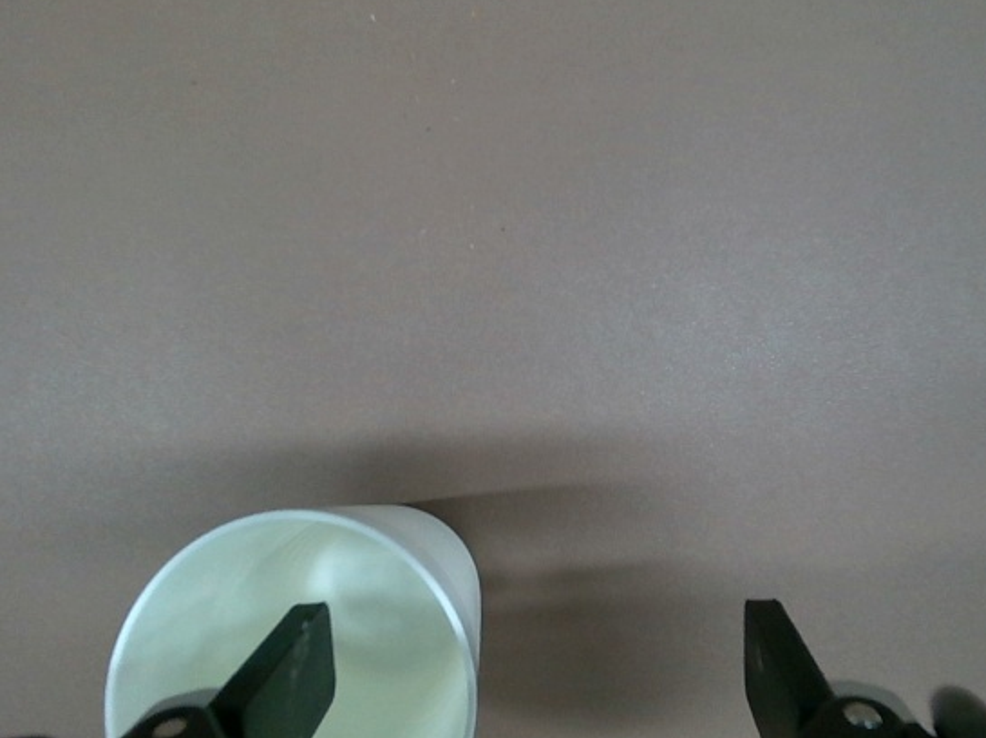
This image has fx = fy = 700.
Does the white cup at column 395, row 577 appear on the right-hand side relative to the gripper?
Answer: No.
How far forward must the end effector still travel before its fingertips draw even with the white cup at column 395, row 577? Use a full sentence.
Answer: Measured along the approach axis, the fingertips are short of the white cup at column 395, row 577 by 5.5 centimeters.
